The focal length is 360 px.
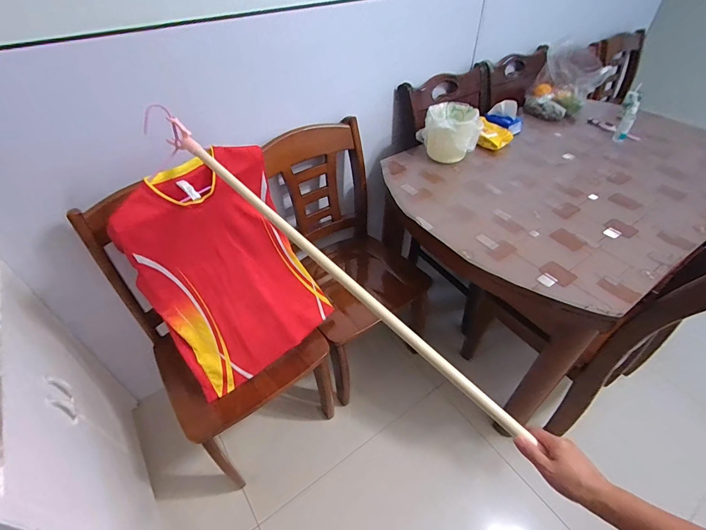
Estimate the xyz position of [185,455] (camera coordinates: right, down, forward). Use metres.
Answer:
(-0.576, 0.652, 1.231)

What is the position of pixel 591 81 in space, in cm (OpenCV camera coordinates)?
(85.3, -65.7, 128.4)

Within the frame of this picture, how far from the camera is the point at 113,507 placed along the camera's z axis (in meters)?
0.870

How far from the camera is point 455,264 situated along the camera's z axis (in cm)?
100.7

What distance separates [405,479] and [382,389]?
0.311 metres

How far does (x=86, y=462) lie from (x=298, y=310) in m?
0.609

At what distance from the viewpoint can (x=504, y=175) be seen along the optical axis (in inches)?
46.40

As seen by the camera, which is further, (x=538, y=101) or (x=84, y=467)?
(x=538, y=101)

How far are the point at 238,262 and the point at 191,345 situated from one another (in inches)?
9.88

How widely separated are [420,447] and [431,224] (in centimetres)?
84.2

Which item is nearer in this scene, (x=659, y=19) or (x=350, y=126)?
(x=350, y=126)

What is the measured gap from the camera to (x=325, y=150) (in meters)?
1.201

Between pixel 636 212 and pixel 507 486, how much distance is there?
0.941 meters

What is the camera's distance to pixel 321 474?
127.0 cm

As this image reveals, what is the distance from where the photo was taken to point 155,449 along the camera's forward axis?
1215mm

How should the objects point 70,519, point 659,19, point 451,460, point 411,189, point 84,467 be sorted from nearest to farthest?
point 70,519
point 84,467
point 411,189
point 451,460
point 659,19

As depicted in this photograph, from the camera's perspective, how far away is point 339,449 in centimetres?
132.3

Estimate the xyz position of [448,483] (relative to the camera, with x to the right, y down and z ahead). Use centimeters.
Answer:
(33.1, 76.2, 125.2)

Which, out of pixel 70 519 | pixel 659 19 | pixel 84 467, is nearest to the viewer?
pixel 70 519

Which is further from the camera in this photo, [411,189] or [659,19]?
[659,19]

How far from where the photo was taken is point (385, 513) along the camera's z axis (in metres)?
1.224

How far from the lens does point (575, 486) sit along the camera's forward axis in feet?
1.426

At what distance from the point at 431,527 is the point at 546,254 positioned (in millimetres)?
975
